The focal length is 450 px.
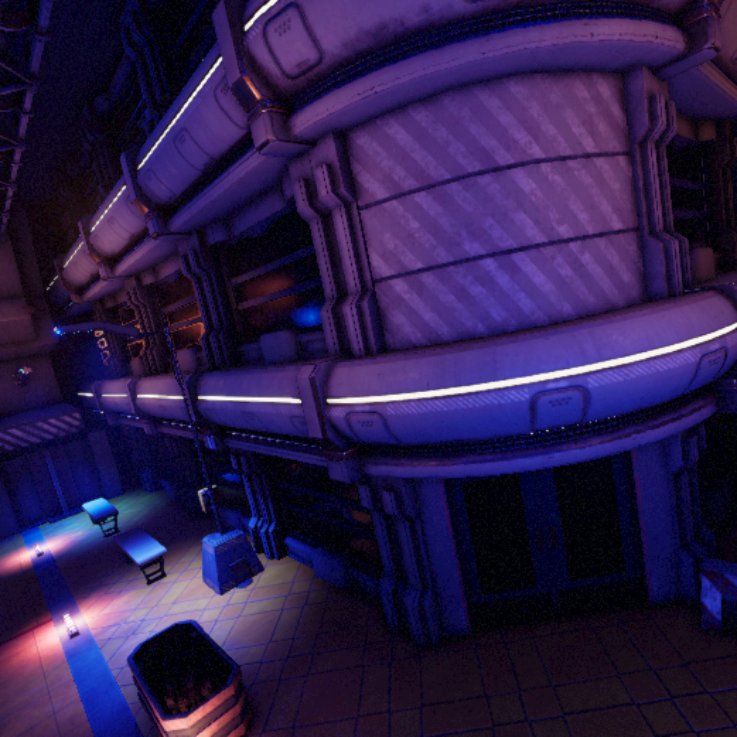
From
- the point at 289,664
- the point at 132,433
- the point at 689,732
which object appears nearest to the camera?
the point at 689,732

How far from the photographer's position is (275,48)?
5.46m

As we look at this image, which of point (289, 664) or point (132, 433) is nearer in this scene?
point (289, 664)

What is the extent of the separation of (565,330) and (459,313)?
1400mm

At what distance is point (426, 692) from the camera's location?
6.19m

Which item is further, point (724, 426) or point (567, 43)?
point (724, 426)

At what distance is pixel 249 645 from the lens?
805cm

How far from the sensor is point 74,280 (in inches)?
660

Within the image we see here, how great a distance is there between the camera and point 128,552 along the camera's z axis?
11414 mm

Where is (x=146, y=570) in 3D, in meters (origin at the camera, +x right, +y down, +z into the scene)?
(-5.60, 5.16, 11.86)

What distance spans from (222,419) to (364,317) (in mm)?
4408

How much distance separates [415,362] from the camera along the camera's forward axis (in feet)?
17.8

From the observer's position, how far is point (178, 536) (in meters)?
13.6

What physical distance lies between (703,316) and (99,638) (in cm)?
1191

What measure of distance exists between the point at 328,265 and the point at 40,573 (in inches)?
503

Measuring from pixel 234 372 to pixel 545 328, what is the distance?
587 centimetres

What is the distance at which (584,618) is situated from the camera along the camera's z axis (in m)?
6.79

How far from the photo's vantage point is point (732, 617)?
19.3 ft

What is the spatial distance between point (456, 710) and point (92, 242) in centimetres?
1391

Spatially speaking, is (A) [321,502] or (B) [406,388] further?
(A) [321,502]

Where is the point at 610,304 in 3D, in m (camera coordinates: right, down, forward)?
(3.26, -0.85, 5.88)

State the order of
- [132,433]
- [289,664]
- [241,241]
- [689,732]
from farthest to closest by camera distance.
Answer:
[132,433], [241,241], [289,664], [689,732]

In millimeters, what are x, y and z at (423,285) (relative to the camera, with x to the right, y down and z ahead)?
(757, -1110, 6034)
